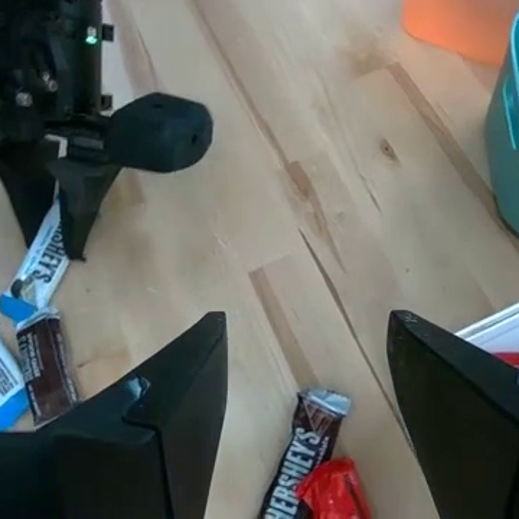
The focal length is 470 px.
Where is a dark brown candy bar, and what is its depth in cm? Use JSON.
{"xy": [52, 397], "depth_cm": 27.6}
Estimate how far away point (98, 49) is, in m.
0.260
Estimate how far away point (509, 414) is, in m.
0.062
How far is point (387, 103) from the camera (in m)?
0.350
